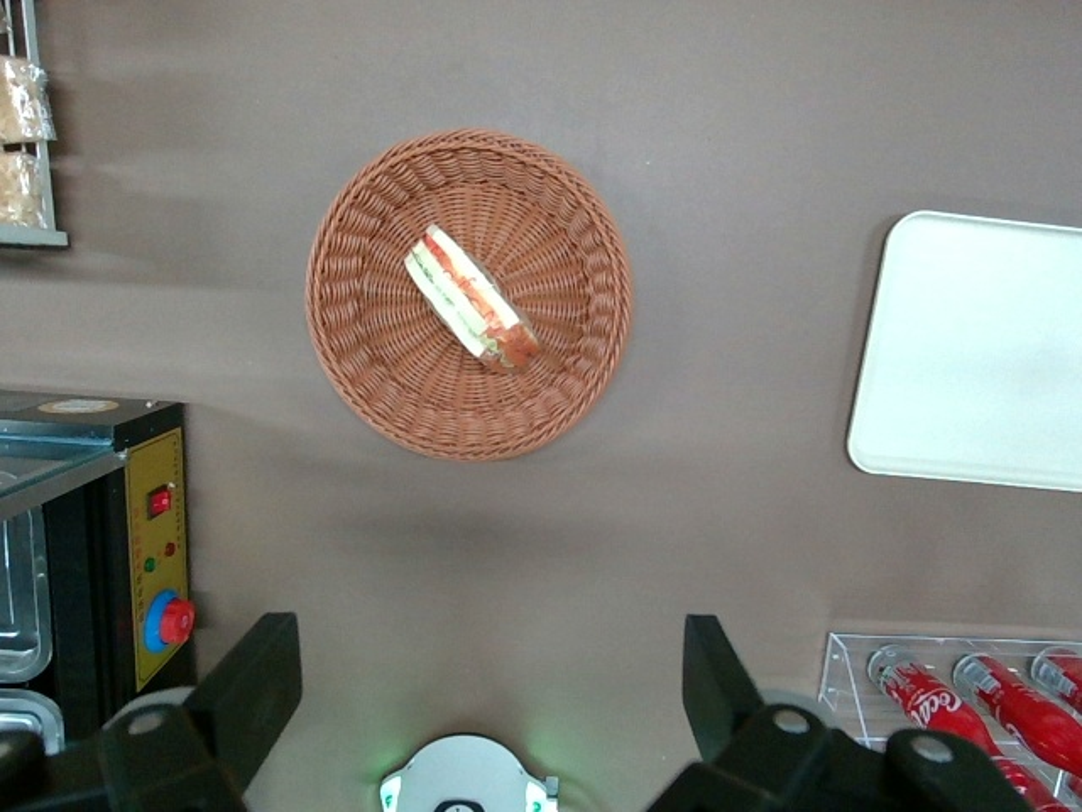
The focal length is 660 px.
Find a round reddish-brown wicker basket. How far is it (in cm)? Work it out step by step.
Position in the image: (364, 364)
Endpoints: (469, 131), (469, 460)
Size in the image = 460 - 131 = 329 px
True size ~ 29.3 cm
Distance from the camera = focal length * true size / size in the image = 660 * 29.3 / 329 = 58.8 cm
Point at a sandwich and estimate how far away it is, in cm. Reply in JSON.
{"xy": [472, 300], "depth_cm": 54.0}
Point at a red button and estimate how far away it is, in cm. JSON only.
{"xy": [178, 621], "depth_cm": 62.6}
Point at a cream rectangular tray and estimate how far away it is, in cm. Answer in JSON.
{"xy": [983, 357], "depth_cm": 66.9}
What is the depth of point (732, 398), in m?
0.67
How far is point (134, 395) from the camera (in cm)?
65.2
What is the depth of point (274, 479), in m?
0.67
